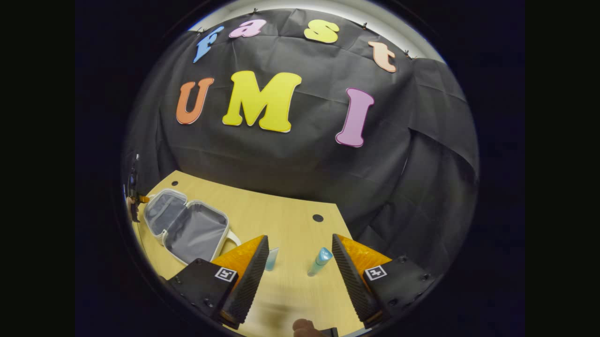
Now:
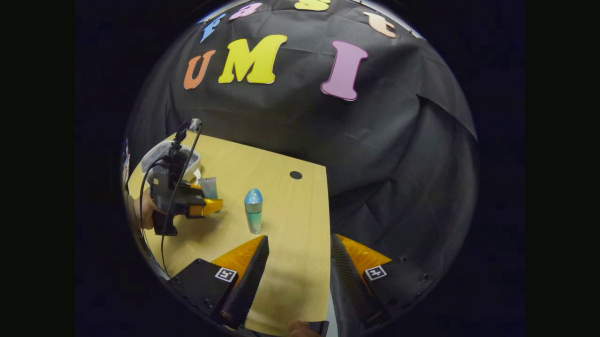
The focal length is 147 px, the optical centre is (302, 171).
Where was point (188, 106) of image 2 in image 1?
[184, 145]
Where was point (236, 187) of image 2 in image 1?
[277, 239]
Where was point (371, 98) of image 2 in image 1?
[373, 139]
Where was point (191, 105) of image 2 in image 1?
[188, 144]
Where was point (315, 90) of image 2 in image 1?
[330, 140]
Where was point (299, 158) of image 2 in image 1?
[313, 200]
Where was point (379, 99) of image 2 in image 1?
[379, 140]
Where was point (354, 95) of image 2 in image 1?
[361, 141]
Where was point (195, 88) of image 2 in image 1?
[192, 124]
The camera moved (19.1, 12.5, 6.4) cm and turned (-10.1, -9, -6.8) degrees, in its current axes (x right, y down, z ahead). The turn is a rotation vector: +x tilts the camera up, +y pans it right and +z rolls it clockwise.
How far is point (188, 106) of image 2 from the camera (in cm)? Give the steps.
Match in image 1: (184, 145)
Lens distortion: too large to triangulate
Estimated depth ~ 65.6 cm
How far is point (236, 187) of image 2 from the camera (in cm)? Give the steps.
Match in image 1: (277, 239)
Lens distortion: too large to triangulate
Estimated depth ~ 47.9 cm
